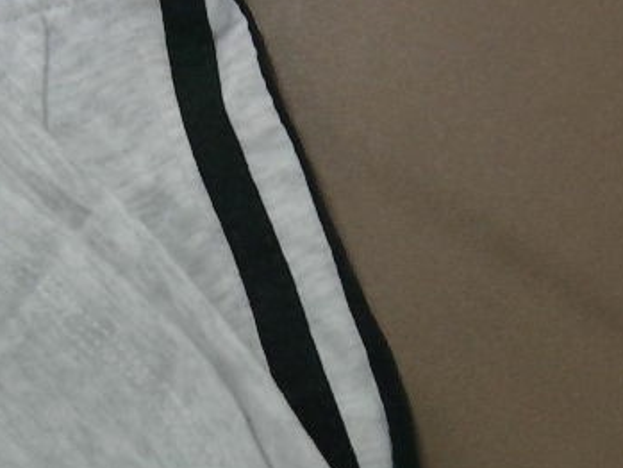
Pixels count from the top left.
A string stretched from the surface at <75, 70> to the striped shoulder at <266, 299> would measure 7.6 cm.
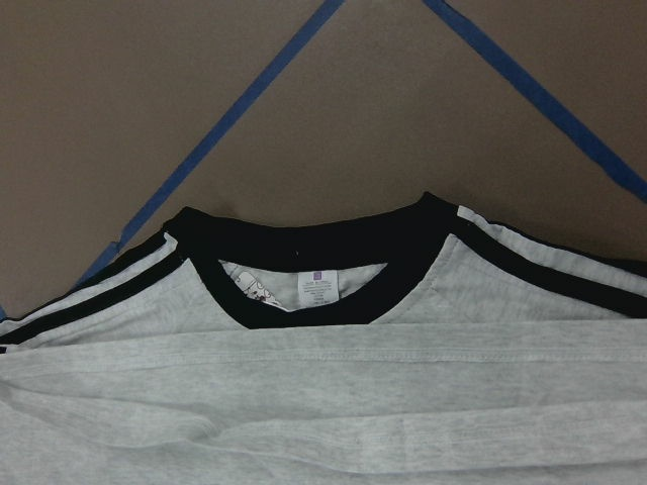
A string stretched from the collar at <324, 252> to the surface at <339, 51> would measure 12.5 cm.
